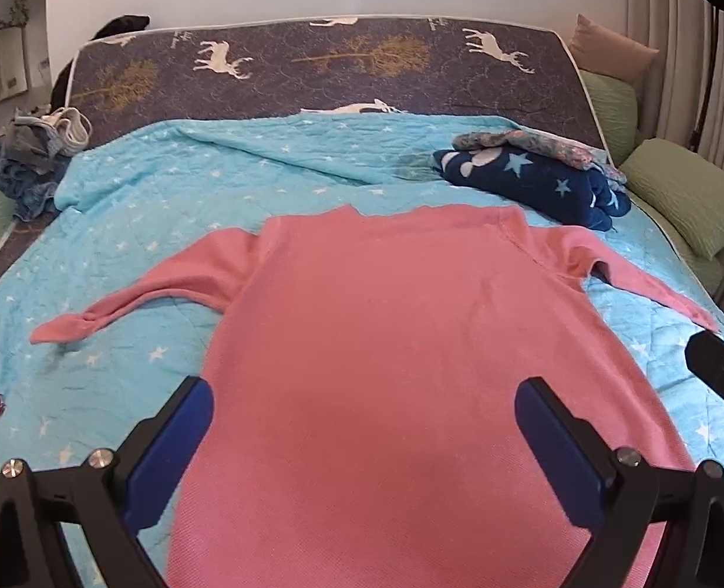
Operator: Where in the image do you see the folded navy star garment, and how far from the camera (in m)? (Use null if it's out of view.)
Robot: column 531, row 179, 0.513 meters
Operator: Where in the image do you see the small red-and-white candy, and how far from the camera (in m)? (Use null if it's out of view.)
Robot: null
Operator: Could you tell me how far apart the pink long-sleeved sweater located at column 408, row 350 and the surface at column 362, row 328 really are? Reply in plain English. (Use null if it's out of view.)
Robot: Close to 0.045 meters.
Operator: does the camera sit more than 1 meter from the turquoise star blanket located at column 155, row 215
Answer yes or no. (Use null if it's out of view.)
Robot: no
